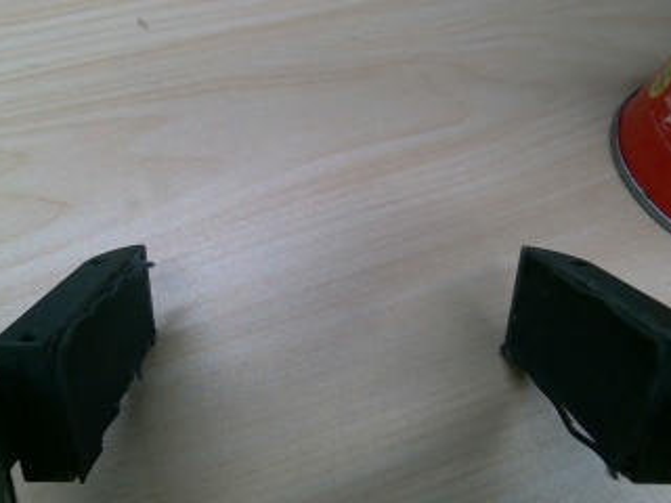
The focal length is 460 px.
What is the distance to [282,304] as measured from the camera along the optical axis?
0.11 metres

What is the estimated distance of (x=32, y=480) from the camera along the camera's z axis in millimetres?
59

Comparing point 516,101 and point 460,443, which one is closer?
point 460,443

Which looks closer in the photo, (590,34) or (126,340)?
(126,340)

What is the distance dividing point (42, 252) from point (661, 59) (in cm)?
19.6

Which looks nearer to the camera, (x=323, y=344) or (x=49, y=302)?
(x=49, y=302)

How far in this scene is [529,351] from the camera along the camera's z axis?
0.09 meters

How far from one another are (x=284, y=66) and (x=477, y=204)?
0.07 metres

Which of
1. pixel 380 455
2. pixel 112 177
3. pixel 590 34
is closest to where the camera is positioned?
pixel 380 455

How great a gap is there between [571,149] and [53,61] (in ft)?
0.53

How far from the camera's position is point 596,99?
14.7cm

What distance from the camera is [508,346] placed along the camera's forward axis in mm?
103

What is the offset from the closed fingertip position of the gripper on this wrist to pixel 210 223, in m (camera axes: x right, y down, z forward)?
(-0.031, -0.015, 0.001)

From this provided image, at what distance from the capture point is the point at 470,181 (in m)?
0.13

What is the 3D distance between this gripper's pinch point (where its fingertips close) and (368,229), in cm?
1.7

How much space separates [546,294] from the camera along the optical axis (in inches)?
3.31

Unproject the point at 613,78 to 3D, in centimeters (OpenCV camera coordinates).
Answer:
(8.7, -5.5, 15.2)

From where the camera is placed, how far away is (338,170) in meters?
0.13

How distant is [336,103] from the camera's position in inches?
5.44

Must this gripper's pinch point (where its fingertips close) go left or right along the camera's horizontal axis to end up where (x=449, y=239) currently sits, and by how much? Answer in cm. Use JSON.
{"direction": "right", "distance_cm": 3.0}

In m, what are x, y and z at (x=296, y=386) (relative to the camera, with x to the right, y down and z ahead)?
(-0.009, 0.029, 0.098)

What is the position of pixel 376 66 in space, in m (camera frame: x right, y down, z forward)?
(0.013, -0.059, 0.147)

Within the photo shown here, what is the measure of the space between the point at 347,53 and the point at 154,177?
0.245 ft

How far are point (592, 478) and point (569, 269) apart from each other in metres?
0.05

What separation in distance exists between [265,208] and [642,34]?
0.14 meters

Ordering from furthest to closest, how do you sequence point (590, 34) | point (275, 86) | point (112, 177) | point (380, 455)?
point (590, 34), point (275, 86), point (112, 177), point (380, 455)

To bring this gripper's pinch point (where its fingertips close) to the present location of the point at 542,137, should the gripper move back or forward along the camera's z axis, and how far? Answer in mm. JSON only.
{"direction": "forward", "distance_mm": 24}
